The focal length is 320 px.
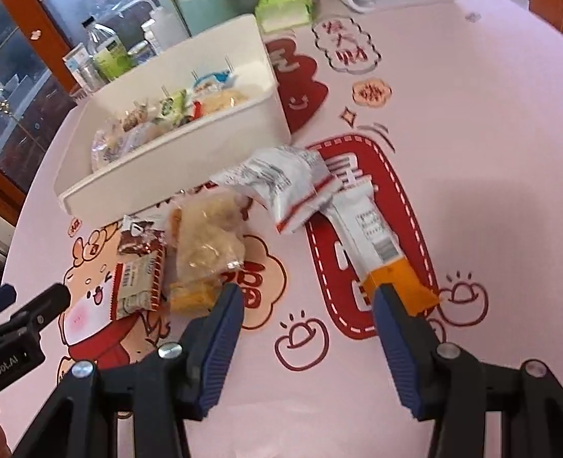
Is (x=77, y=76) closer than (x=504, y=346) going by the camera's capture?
No

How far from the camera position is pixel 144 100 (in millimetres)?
472

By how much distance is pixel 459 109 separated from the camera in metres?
0.29

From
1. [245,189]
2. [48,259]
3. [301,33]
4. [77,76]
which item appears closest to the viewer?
[245,189]

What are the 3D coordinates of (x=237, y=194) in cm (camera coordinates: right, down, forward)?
(-4.8, -3.7, 33.5)

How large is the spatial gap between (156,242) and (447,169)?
31.0 cm

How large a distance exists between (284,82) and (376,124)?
167 mm

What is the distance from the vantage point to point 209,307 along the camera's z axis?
0.894 feet

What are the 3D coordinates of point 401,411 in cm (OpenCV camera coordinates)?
(8.3, 13.5, 18.7)

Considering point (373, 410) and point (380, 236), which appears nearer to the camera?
point (373, 410)

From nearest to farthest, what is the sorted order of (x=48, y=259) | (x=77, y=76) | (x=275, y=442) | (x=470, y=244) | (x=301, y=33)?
1. (x=275, y=442)
2. (x=470, y=244)
3. (x=48, y=259)
4. (x=301, y=33)
5. (x=77, y=76)

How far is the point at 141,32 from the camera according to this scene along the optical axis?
1.955 feet

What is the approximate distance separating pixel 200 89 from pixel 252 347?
369mm

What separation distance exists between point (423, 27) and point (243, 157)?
14.73 inches

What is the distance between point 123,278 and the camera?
1.025 feet

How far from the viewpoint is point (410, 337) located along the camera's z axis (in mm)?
83

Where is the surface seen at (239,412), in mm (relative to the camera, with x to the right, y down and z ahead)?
(-37, 150, 223)

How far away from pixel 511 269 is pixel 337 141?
21.9 centimetres

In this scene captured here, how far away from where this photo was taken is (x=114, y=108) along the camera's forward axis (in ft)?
1.54

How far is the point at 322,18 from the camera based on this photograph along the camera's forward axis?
1.609 feet

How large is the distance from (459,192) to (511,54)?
287 millimetres

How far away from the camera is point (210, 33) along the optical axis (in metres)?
0.40

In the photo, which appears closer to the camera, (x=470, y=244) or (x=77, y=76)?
(x=470, y=244)
